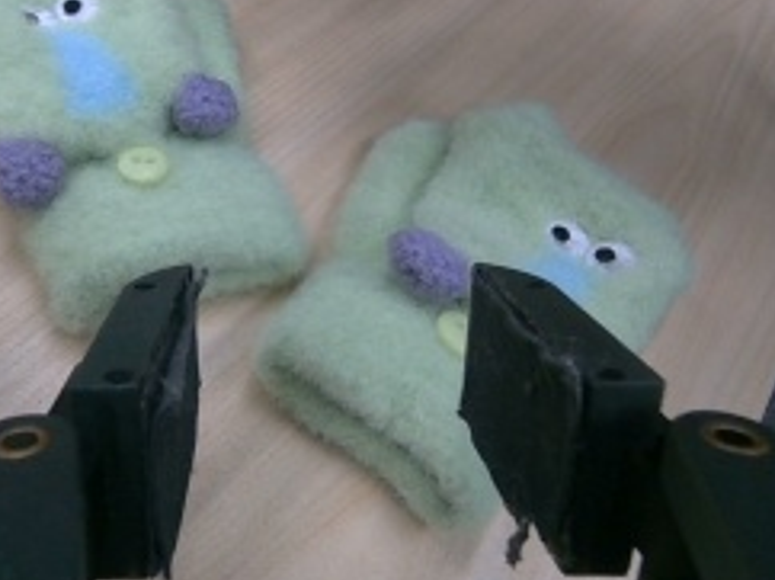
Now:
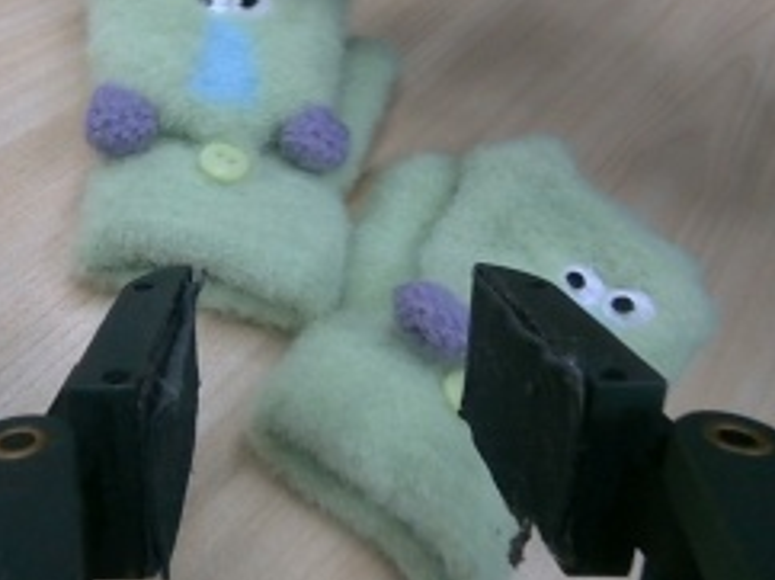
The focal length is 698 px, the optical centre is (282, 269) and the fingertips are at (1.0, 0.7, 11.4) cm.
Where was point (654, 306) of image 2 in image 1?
[634, 254]
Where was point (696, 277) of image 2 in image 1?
[675, 230]
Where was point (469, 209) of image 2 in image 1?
[459, 169]
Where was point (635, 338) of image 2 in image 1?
[616, 284]
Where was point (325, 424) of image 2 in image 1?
[326, 356]
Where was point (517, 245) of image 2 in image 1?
[504, 201]
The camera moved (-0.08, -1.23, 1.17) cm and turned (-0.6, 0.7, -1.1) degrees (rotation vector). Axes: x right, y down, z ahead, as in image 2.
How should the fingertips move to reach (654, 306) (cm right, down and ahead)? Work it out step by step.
In image 1: (634, 254)
Lens distortion: small
With the camera's turn undone = (634, 254) rotated by (0.6, -0.7, 1.1) degrees = (624, 253)
Parallax in y = 253 - 306 = -53 px
Pixels from centre = 253 - 269 = -16 px
Depth = (focal length * move down - pixels from centre * move ahead) / parallax = (698 * (-1.23) - (-16) * 1.17) / (-53) = (-858.54 - (-18.72)) / (-53) = -839.82 / (-53) = 15.8 cm
Right of the camera = (x - centre x) * depth / focal length = (654 - 282) * 15.8 / 698 = 8.4 cm
Down from the camera = (y - centre y) * depth / focal length = (306 - 269) * 15.8 / 698 = 0.8 cm
Offset = (right, down, depth) - fingertips = (8.4, 0.8, 15.8) - (1.0, 0.7, 11.4) = (7.4, 0.1, 4.4) cm
Would closing now pinch that exact spot? no
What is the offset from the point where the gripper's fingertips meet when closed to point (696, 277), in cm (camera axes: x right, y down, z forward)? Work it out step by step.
In image 1: (675, 230)
Lens distortion: small
With the camera's turn undone = (675, 230) rotated by (0.6, -0.7, 1.1) degrees = (665, 230)
Parallax in y = 230 - 277 = -47 px
Pixels from centre = 230 - 269 = -39 px
Depth = (focal length * move down - pixels from centre * move ahead) / parallax = (698 * (-1.23) - (-39) * 1.17) / (-47) = (-858.54 - (-45.63)) / (-47) = -812.91 / (-47) = 17.3 cm
Right of the camera = (x - centre x) * depth / focal length = (696 - 282) * 17.3 / 698 = 10.3 cm
Down from the camera = (y - centre y) * depth / focal length = (277 - 269) * 17.3 / 698 = 0.2 cm
Offset = (right, down, depth) - fingertips = (10.3, 0.2, 17.3) - (1.0, 0.7, 11.4) = (9.3, -0.5, 5.9) cm
Would closing now pinch that exact spot? no
